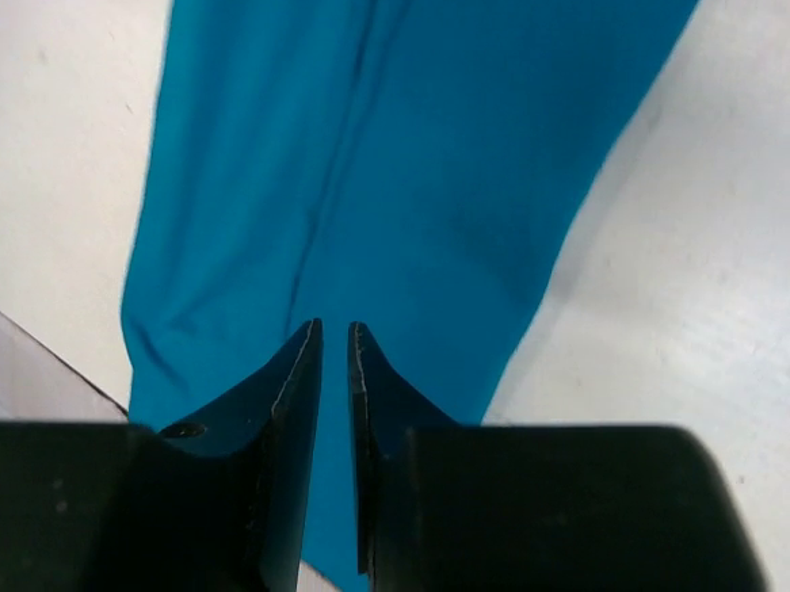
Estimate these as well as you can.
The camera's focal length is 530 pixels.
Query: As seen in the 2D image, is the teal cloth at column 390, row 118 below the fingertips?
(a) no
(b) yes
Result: a
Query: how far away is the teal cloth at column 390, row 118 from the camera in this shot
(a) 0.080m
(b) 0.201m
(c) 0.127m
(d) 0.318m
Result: b
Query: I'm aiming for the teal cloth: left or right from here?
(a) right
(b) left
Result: a
